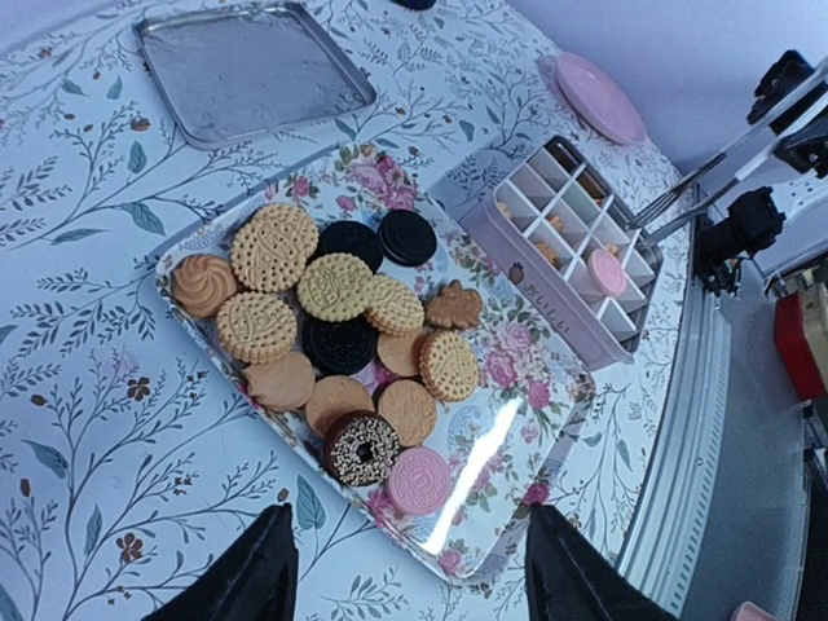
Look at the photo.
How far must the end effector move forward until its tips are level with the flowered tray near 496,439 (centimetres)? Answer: 17.1 cm
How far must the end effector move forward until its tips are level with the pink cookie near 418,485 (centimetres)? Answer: 12.2 cm
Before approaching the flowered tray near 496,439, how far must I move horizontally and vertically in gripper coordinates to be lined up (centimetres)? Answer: right by 6.1 cm, then down by 13.1 cm
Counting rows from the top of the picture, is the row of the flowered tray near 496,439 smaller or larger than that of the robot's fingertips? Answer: smaller
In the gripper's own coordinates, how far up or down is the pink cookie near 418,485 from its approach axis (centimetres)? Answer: down by 12.5 cm
